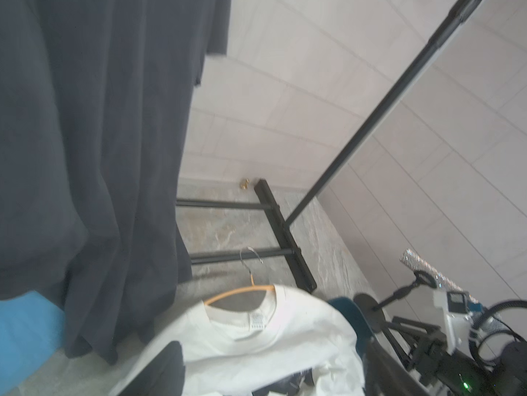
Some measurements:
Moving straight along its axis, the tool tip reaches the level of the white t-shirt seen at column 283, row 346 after eight inches.
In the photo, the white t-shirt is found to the right of the gripper.
